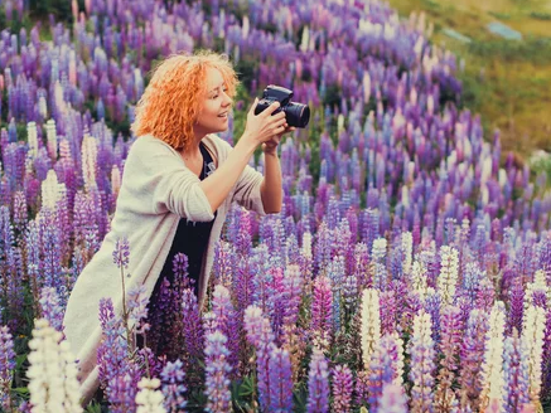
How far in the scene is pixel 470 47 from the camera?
44.7 ft

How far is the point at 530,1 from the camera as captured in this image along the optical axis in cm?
1496

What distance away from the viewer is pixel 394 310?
3.96 metres

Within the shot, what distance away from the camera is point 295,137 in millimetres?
9018

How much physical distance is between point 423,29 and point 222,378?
11177 mm

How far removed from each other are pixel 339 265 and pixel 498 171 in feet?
18.1

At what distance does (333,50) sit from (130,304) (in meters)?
7.83

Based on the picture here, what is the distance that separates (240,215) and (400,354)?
8.61 ft

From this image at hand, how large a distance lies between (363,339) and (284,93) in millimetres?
1205

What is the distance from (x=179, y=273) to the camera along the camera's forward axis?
13.5 feet

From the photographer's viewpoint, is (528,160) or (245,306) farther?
(528,160)

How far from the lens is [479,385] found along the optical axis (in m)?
3.39

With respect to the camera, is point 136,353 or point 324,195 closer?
point 136,353

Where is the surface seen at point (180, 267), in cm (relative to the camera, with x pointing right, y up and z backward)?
(-46, -29, -410)

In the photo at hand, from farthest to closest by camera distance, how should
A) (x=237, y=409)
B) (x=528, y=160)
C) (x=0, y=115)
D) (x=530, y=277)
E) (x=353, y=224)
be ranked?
(x=528, y=160) > (x=0, y=115) > (x=353, y=224) > (x=530, y=277) > (x=237, y=409)

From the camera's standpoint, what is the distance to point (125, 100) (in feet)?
29.1

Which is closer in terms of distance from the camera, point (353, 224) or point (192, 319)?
point (192, 319)

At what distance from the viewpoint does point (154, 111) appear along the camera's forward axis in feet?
13.4

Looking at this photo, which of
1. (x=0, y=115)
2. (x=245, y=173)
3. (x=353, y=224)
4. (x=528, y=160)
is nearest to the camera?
(x=245, y=173)

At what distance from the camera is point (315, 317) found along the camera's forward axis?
12.7 feet

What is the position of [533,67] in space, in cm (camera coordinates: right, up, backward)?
(402, 217, -1310)

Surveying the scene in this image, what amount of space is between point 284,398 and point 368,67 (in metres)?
8.64

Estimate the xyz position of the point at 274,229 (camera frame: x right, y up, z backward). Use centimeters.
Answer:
(-1, -15, -558)
